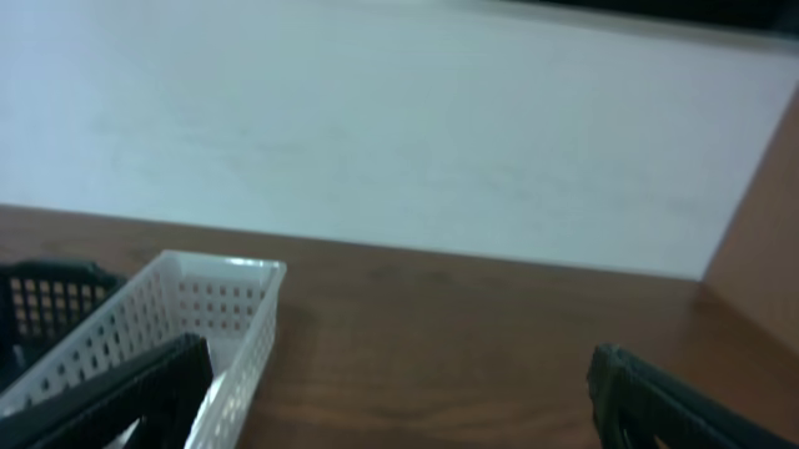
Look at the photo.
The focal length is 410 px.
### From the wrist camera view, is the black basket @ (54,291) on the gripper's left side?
Yes.

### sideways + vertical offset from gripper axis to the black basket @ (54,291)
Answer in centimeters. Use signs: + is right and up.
[-30.6, -13.3]

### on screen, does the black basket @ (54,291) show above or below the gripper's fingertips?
Above.

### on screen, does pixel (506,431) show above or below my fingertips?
Below.

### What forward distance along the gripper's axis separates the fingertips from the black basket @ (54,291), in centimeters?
22.6

